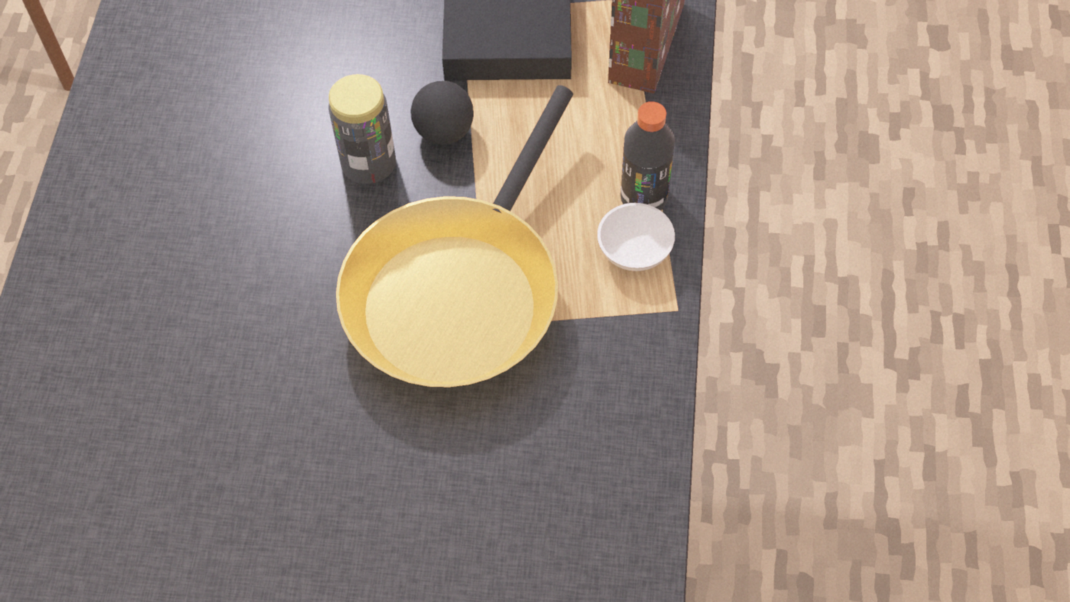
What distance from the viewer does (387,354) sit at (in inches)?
61.13

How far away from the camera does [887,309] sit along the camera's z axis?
2548mm

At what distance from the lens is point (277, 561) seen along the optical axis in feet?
4.720

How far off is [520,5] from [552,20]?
4.5 centimetres

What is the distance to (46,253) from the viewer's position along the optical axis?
1630mm

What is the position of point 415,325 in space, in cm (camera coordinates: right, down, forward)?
(-13.1, 2.6, 157.1)

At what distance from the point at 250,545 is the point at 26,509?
238 mm

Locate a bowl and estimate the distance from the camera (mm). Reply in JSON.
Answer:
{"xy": [636, 236], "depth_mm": 1625}

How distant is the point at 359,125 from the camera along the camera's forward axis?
1.575 metres

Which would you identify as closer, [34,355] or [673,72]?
[34,355]

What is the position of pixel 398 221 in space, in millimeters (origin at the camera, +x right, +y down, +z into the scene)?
(-153, -90, 1604)

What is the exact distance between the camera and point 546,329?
1.518m

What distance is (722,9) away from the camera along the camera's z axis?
290.8 cm

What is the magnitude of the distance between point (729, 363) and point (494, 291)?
39.02 inches

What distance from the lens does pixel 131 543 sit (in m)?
1.451

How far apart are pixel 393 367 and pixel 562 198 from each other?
292 millimetres

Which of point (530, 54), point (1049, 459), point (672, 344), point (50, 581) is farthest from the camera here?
point (1049, 459)

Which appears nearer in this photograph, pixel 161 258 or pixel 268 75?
pixel 161 258

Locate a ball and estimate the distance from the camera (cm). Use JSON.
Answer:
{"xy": [442, 112], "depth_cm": 164.1}
